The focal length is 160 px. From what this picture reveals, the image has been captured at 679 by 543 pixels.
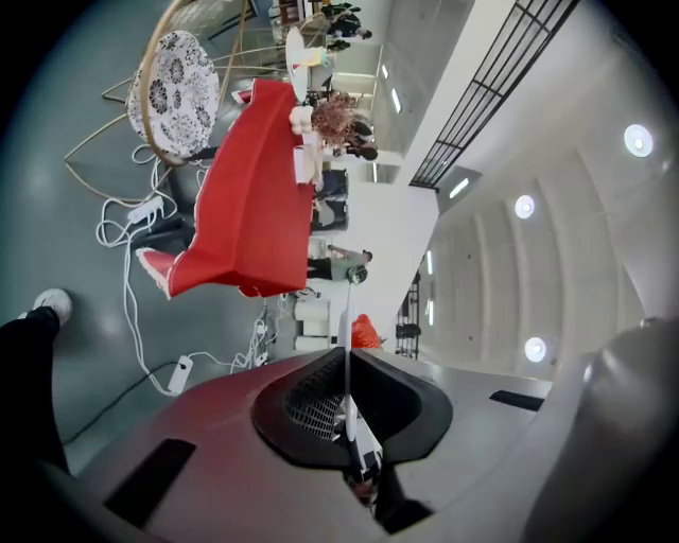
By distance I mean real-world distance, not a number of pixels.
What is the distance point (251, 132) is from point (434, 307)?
24.652 ft

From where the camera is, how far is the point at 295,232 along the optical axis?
675mm

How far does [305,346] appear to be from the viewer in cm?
317.7

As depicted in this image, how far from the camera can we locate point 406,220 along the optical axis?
3.800 m

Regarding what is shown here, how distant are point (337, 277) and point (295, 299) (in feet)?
3.290

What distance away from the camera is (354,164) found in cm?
529.1

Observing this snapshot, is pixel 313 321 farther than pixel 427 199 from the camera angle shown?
No

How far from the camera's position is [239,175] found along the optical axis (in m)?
0.286

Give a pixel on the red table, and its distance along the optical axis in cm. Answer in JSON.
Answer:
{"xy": [248, 192], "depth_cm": 29.0}

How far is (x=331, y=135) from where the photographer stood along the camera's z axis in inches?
18.89

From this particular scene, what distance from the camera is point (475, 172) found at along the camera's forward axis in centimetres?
341.1

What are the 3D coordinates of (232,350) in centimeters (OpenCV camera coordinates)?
(-96.3, 70.0, 114.7)

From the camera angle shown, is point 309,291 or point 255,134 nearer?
point 255,134

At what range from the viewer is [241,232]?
0.279 meters

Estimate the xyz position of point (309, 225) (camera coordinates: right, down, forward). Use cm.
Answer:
(-21.5, -28.2, 97.2)

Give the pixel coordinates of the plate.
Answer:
(348, 309)

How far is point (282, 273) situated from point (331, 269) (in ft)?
7.937

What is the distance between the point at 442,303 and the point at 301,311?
5618 mm

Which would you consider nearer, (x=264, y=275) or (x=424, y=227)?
(x=264, y=275)
